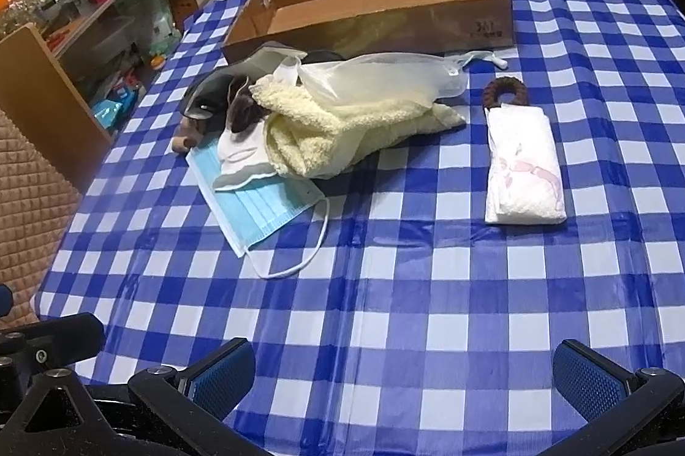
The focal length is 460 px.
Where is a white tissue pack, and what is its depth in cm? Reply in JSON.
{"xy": [526, 192], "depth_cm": 33.5}
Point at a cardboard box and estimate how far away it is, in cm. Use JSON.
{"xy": [437, 10], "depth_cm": 44.3}
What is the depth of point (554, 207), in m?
0.329
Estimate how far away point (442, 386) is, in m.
0.287
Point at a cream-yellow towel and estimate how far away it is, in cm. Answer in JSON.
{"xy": [311, 139], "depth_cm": 33.8}
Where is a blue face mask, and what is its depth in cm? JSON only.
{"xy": [253, 211], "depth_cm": 40.0}
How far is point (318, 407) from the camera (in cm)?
29.0
